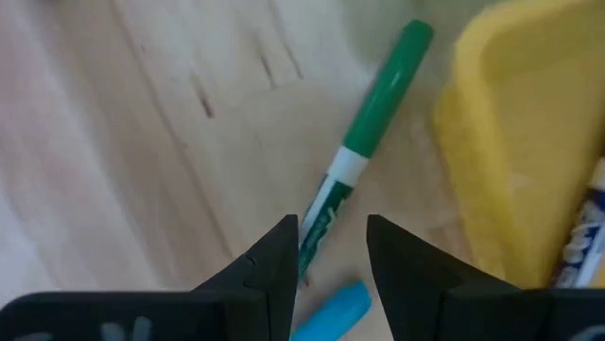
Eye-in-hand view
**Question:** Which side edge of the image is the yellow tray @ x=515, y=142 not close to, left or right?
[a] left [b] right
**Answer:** a

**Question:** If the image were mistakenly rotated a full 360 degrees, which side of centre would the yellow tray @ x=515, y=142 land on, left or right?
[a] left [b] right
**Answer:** b

